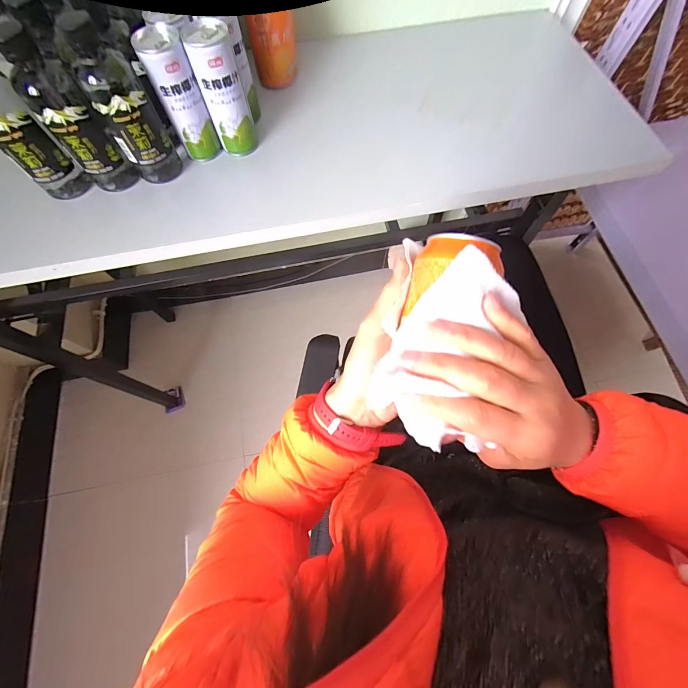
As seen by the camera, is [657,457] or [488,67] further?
[488,67]

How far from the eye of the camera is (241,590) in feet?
0.753

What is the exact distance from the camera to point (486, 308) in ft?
0.693

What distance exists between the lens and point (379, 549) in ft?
0.718

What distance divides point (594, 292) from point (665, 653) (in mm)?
1418

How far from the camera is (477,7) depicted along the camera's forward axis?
2.062 ft

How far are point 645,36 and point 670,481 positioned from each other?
3.264 ft

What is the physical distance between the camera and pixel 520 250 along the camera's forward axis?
1.869ft

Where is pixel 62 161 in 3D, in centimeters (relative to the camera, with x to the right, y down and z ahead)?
(-36.3, -23.5, 42.6)

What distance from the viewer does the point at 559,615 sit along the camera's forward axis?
0.619 feet

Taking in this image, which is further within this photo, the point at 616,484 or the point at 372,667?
the point at 616,484

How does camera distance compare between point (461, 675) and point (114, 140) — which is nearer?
point (461, 675)

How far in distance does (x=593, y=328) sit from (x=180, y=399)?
5.179 feet

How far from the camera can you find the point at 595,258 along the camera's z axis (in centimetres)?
124.2

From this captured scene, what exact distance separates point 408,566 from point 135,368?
1.302m

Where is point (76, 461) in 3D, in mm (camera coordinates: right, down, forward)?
(-903, 398, 1116)

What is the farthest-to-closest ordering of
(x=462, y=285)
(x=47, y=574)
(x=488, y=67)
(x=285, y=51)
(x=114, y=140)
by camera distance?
(x=47, y=574) > (x=488, y=67) > (x=285, y=51) > (x=114, y=140) > (x=462, y=285)

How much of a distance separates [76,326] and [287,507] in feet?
3.487

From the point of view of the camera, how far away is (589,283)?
128.8cm

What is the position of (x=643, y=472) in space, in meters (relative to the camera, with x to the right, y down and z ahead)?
(0.205, 0.088, 0.226)

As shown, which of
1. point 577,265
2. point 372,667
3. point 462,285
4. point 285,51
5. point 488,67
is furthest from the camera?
point 577,265

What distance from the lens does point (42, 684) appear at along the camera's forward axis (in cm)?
87.4

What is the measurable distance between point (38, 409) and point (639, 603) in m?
1.476
